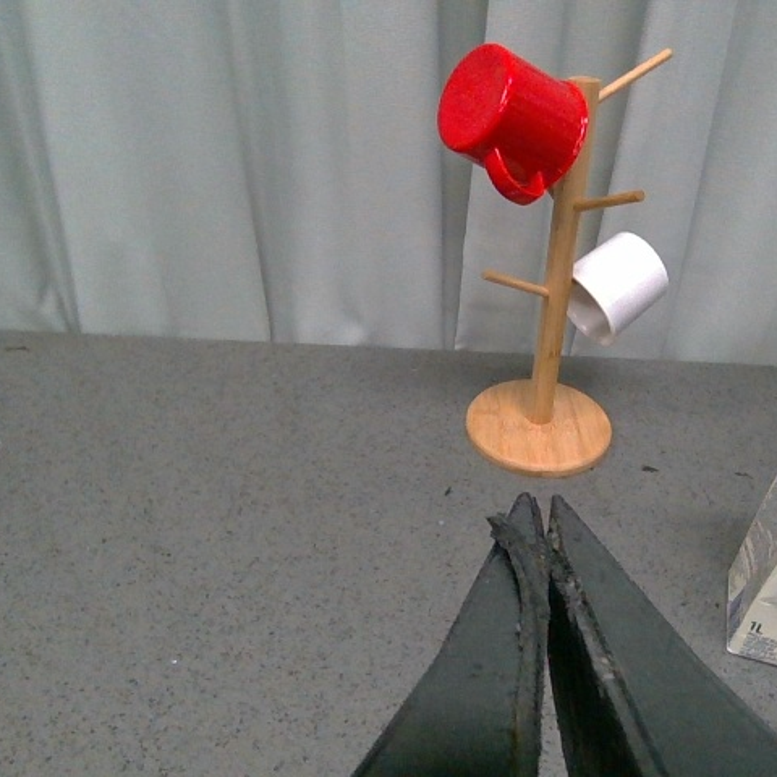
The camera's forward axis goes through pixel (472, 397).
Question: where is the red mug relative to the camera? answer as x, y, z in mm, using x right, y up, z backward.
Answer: (23, 165, -378)

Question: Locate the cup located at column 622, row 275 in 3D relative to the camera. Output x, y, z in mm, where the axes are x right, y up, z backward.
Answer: (118, 97, -506)

